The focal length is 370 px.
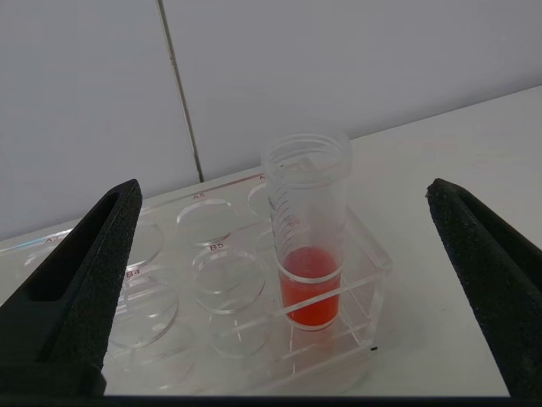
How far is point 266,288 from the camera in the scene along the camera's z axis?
228mm

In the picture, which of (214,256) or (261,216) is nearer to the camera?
(214,256)

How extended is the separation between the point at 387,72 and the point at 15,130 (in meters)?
0.296

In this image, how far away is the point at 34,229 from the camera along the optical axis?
283 millimetres

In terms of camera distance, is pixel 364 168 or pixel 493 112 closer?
pixel 364 168

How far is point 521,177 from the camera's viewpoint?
30.5cm

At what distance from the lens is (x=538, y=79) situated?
0.409m

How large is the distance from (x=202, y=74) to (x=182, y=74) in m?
0.014

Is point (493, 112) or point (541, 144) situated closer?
point (541, 144)

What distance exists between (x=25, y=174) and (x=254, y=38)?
0.631ft

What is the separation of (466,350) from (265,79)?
224 millimetres

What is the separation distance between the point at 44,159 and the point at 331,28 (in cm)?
23.3

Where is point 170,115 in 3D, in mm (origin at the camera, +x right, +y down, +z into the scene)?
(-76, -66, 271)

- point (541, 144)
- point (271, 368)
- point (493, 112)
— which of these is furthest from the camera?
point (493, 112)

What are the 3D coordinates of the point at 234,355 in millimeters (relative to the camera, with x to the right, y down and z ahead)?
(-20, 84, 200)

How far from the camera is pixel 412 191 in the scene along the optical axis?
30.0 cm

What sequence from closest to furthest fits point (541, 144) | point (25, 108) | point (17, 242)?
point (25, 108), point (17, 242), point (541, 144)

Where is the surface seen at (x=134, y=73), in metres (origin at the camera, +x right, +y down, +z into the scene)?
(-0.092, -0.088, 0.241)

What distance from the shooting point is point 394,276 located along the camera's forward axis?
0.242m

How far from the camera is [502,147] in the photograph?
334 mm

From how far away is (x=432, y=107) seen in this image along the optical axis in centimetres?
37.8

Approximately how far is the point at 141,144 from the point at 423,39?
0.254 metres

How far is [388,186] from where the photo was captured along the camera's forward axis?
30.7cm
